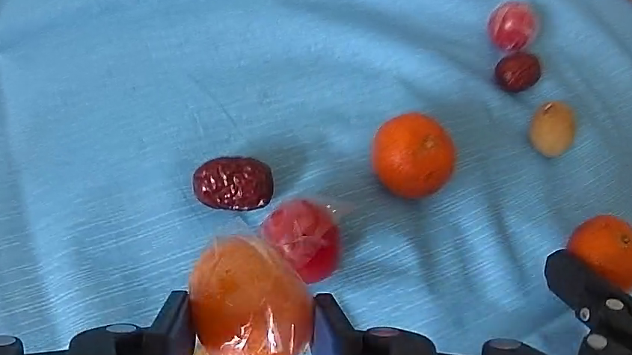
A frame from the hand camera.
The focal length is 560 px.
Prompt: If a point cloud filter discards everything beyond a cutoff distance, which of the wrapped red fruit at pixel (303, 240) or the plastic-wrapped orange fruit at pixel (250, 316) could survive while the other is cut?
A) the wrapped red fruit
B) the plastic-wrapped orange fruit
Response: B

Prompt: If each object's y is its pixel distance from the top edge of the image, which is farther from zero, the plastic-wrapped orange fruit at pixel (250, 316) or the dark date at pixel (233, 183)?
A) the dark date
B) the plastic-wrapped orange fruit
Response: B

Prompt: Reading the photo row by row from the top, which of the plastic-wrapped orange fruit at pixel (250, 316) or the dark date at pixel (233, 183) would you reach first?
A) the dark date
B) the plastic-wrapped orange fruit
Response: A

